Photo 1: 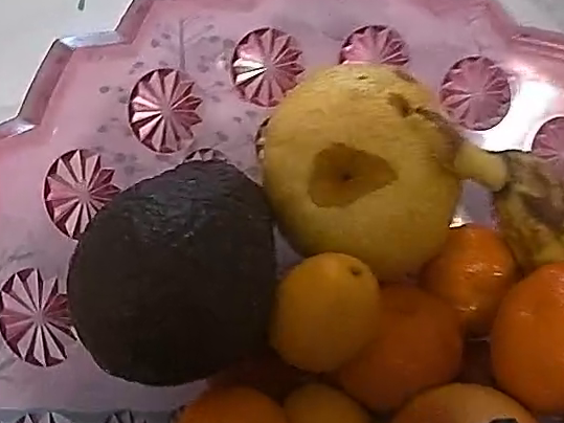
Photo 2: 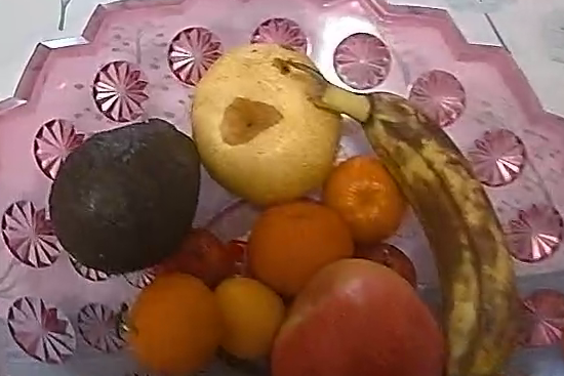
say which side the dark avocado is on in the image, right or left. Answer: left
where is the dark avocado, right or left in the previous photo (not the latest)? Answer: left
